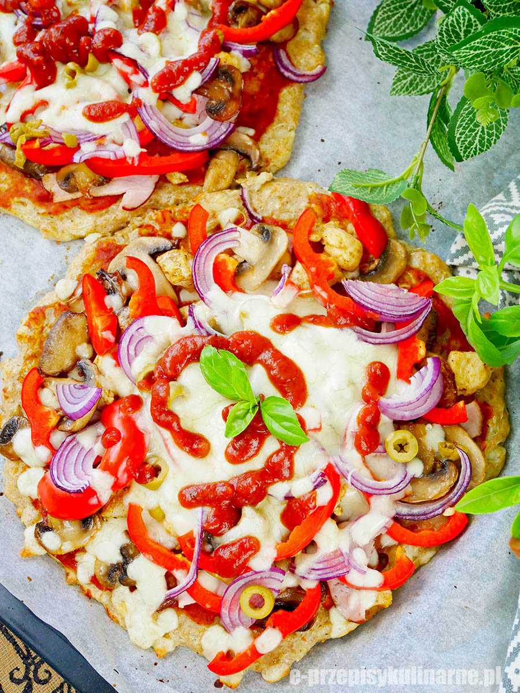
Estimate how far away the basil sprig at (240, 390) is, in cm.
46.8
